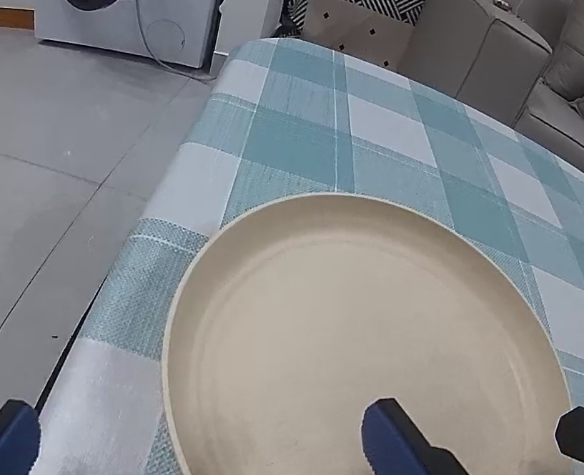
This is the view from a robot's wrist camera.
Depth to the large cream plate at (357,379), please.
A: 33 centimetres
B: 10 centimetres
C: 62 centimetres
D: 18 centimetres
D
Quick one: the point at (135,33) nearer the lens than the checked tablecloth at (386,143)?
A: No
B: Yes
A
Looking at this photo, is the point at (284,21) farther from the camera than the point at (76,383)?
A: No
B: Yes
B
